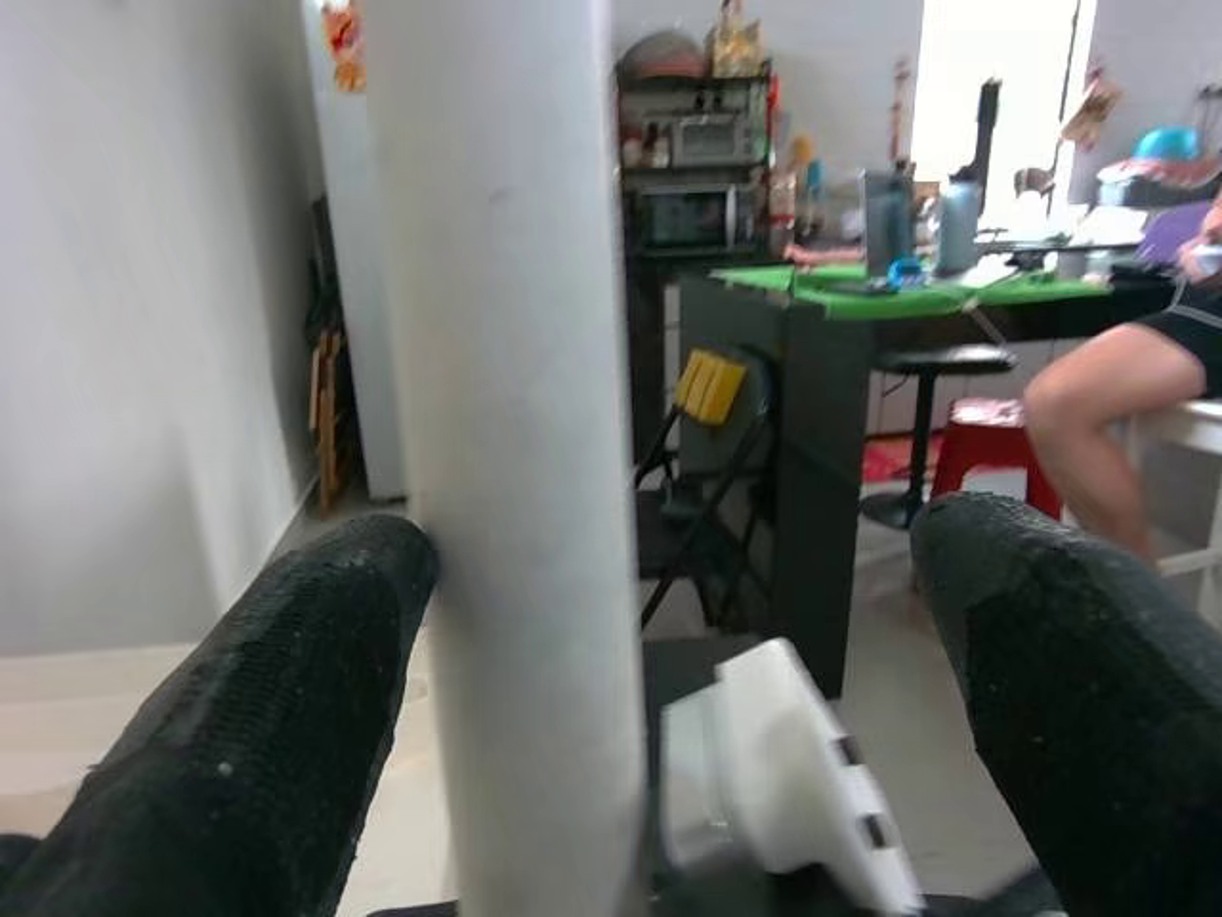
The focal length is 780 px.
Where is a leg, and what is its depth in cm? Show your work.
Pixel: (1131, 371)
Endpoints: (1075, 514), (1136, 325)
Size in the image = √((1136 - 1075)² + (514 - 325)²) = 199 px
Real size ≈ 25.5 cm
Depth = focal length × real size / size in the image = 780 × 25.5 / 199 = 99.9 cm
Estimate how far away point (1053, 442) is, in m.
1.025
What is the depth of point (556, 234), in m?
0.092
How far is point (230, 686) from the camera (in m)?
0.062
